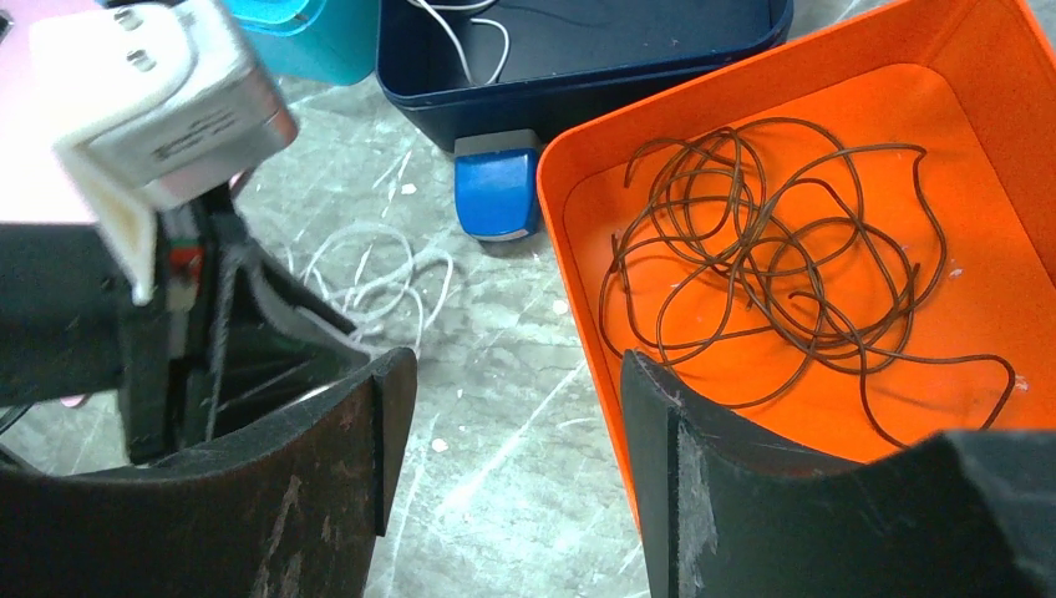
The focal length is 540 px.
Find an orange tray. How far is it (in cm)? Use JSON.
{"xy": [929, 75], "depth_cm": 24.0}
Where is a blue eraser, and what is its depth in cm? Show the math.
Pixel: (496, 158)
Edge pixels: (496, 134), (498, 241)
Apparent span = √((498 - 496)² + (241 - 134)²) = 107 px
Actual span ≈ 5.4 cm
Depth = focal length × actual span / apparent span = 540 × 5.4 / 107 = 27.3 cm
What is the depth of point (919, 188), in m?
0.234
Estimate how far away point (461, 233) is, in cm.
29.3
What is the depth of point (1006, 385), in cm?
21.5
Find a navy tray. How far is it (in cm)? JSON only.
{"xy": [603, 52], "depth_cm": 28.4}
